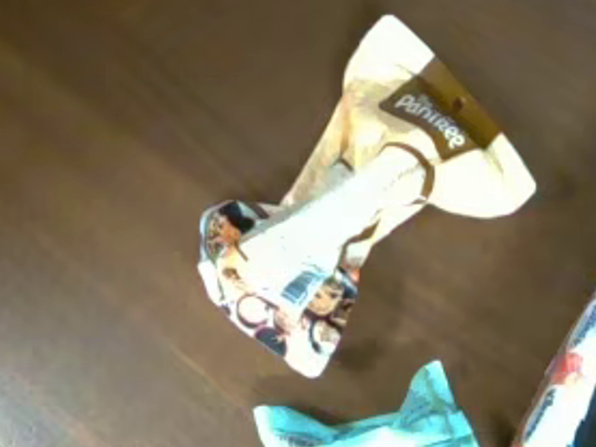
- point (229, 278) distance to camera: 43.2 cm
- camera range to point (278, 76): 50.9 cm
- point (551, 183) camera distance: 46.7 cm
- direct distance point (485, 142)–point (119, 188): 25.0 cm
